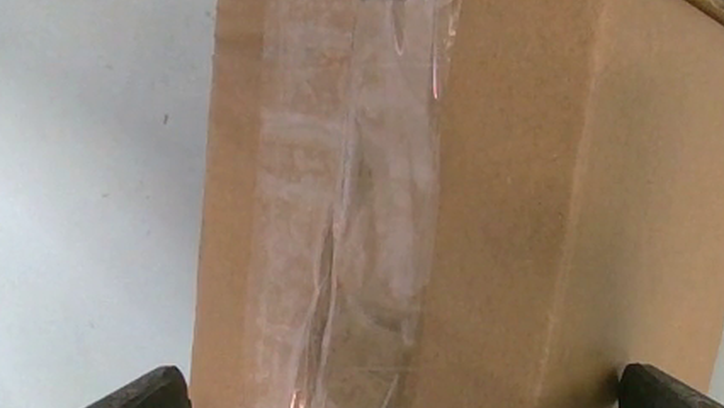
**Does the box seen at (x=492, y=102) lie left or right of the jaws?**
Right.

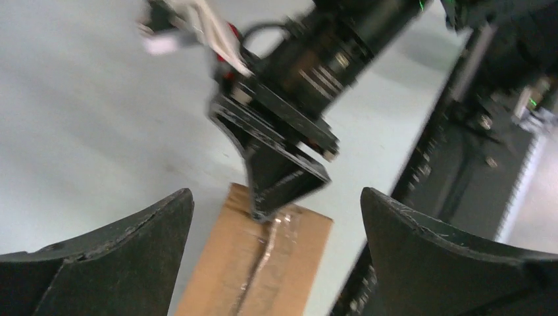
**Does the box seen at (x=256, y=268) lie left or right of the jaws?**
Left.

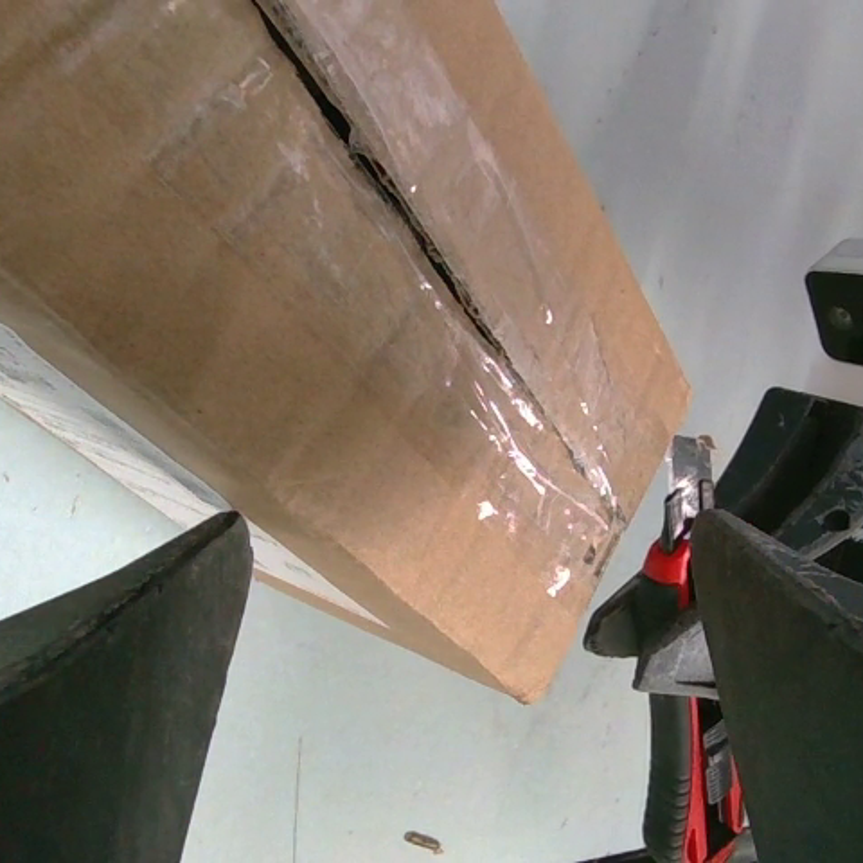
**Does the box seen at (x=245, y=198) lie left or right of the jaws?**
Left.

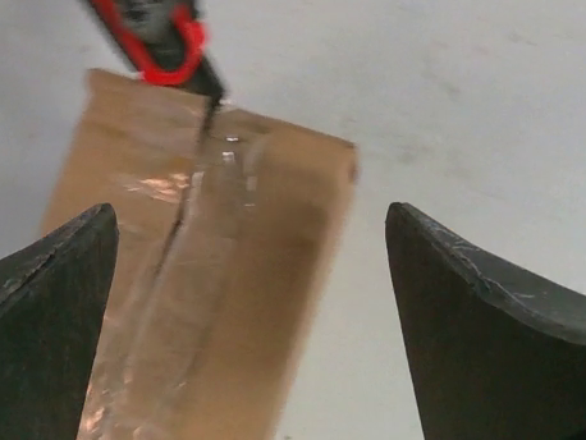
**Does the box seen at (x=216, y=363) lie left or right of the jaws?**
Left.

